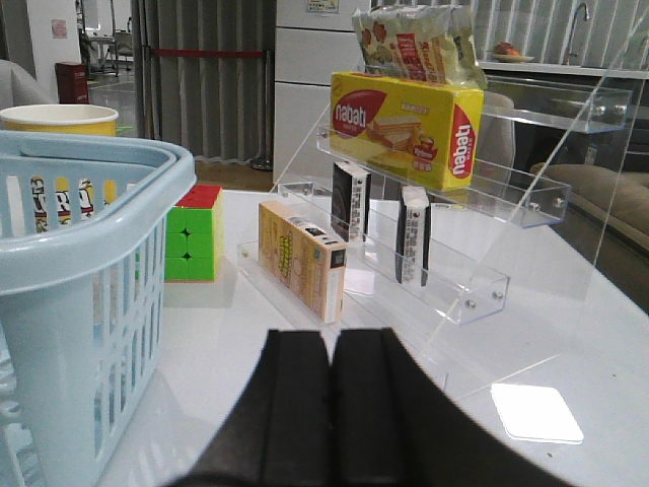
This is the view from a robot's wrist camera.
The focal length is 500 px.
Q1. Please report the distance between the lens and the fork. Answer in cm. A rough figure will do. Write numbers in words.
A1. fork not visible

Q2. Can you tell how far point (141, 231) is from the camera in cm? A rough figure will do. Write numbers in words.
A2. twenty-six centimetres

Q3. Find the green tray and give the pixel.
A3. not in view

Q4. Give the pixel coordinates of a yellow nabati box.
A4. (405, 127)

